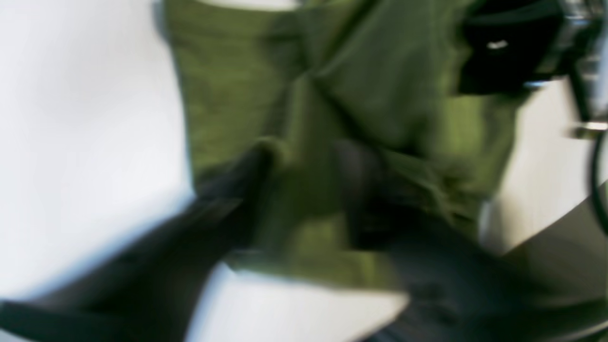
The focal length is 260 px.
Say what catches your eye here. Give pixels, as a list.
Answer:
- T-shirt (380,95)

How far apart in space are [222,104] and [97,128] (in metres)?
0.059

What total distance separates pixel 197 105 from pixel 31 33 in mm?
76

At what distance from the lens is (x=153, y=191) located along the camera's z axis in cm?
12.8

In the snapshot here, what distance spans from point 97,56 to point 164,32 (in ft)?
0.109

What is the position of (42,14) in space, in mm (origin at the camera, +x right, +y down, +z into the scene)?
(-121, -72, 114)

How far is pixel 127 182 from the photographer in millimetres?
125

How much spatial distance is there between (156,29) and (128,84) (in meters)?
0.032

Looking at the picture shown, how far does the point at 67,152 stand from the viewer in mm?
116

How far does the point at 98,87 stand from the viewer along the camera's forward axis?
12.1 centimetres

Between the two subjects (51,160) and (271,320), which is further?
(271,320)

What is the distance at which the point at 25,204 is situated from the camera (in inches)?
4.33

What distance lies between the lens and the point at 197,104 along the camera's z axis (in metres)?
0.126

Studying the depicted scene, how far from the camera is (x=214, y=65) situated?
0.423ft

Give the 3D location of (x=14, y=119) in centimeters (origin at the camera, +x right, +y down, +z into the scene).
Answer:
(-12.8, -2.3, 10.9)

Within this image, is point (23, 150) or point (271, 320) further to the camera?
point (271, 320)

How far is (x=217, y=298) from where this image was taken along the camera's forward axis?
0.142 metres
